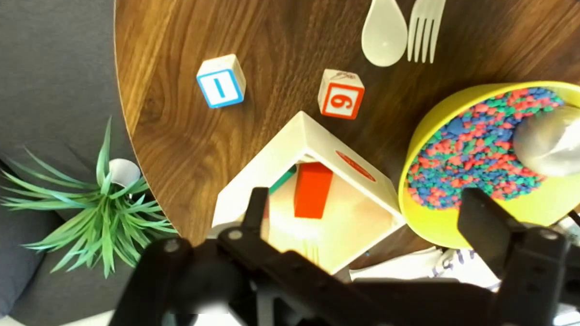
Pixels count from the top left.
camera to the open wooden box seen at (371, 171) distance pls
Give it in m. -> Approx. 0.348 metres
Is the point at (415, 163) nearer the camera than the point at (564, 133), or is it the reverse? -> The point at (564, 133)
